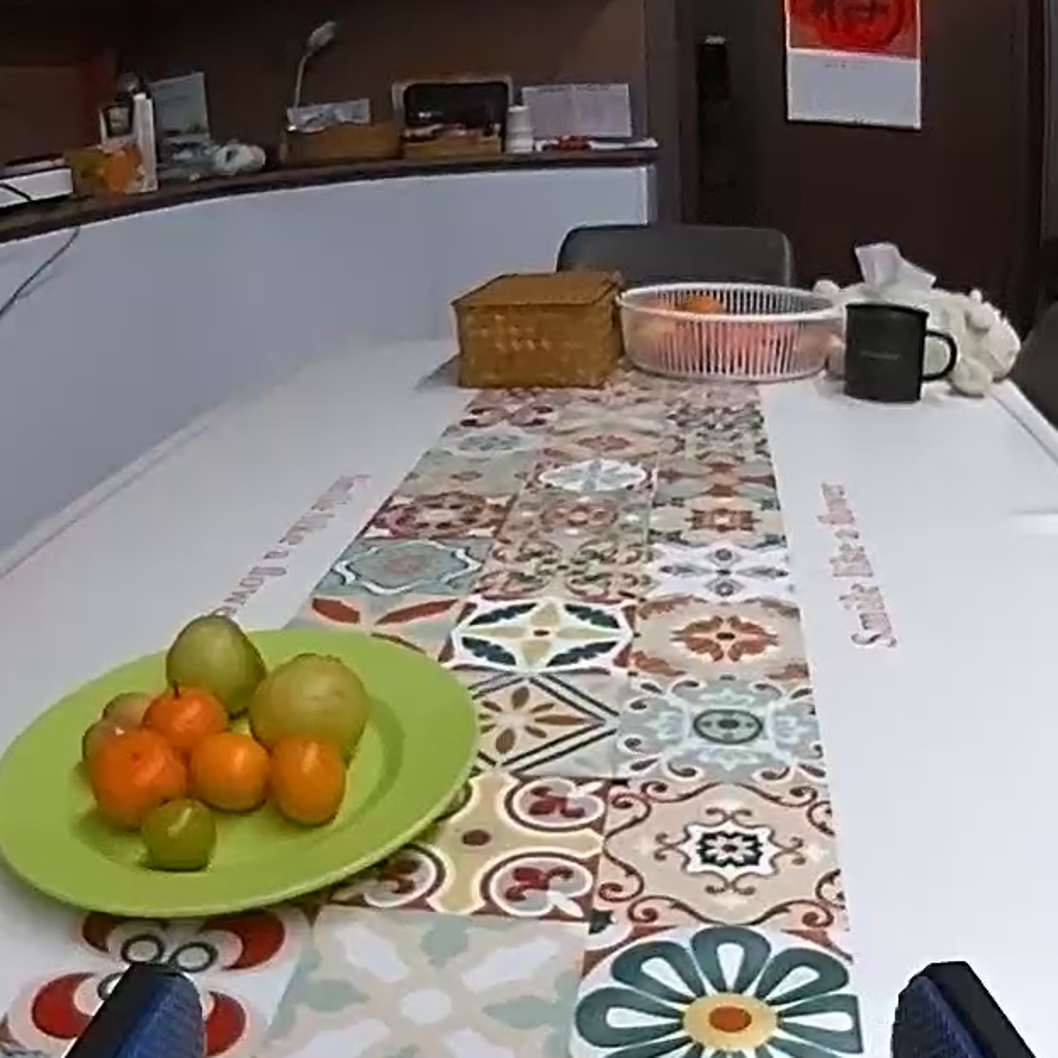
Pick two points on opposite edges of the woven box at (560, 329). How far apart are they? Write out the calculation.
Real span ≈ 17.0 cm
Endpoints: (457, 329), (617, 329)
Span in the image = 617 − 457 = 160 px
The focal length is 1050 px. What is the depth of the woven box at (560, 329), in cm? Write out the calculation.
Distance from the camera = focal length × real span / span in the image = 1050 × 17.0 / 160 = 111.6 cm
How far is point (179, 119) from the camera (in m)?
2.208
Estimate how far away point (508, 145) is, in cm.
209.4
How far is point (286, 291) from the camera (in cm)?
213.1
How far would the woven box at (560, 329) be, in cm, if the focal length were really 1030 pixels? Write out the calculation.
Distance from the camera = focal length × real span / span in the image = 1030 × 17.0 / 160 = 109.4 cm
